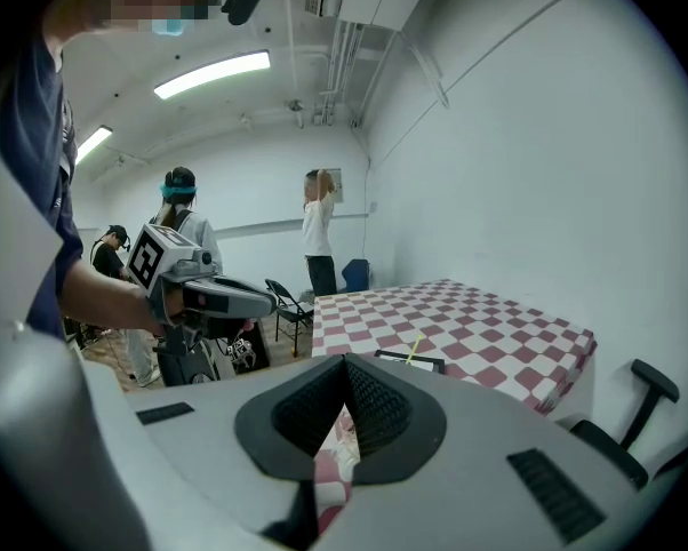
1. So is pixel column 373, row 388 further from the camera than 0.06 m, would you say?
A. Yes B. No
A
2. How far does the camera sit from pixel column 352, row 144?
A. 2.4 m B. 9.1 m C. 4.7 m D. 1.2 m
A
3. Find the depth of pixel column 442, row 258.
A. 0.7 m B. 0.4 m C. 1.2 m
C
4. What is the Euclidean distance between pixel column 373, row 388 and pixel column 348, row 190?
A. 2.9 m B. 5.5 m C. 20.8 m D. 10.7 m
A
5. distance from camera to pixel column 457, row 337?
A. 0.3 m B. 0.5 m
B
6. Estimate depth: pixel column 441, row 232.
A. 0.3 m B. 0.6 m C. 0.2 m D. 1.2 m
D
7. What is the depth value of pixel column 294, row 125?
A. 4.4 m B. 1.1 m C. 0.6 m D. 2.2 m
D
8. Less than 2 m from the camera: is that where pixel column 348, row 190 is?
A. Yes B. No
B
